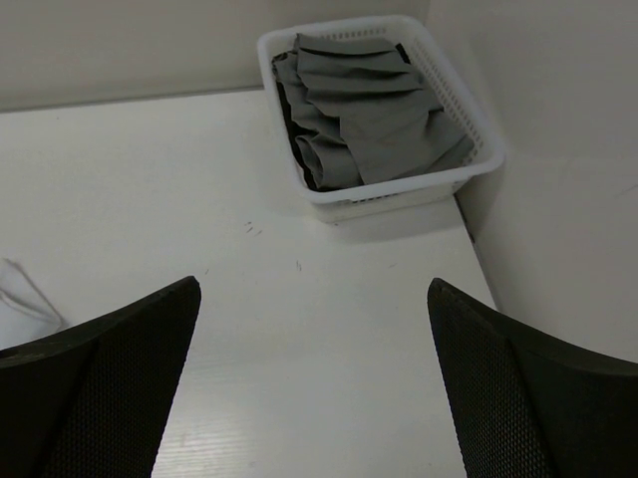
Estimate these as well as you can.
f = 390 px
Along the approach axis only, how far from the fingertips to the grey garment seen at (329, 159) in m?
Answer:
0.258
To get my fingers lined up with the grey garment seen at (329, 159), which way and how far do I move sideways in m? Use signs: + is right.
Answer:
+0.006
